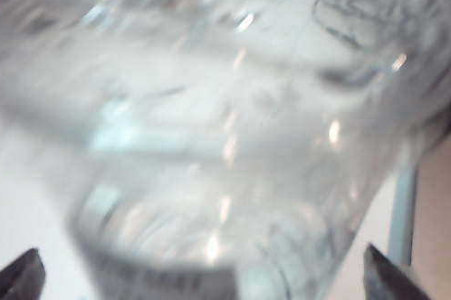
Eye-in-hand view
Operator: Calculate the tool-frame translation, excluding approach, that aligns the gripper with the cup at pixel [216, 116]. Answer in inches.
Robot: Go 0.3 in left and 2.1 in down.
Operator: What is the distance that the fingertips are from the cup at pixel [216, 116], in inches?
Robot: 6.3 in away.
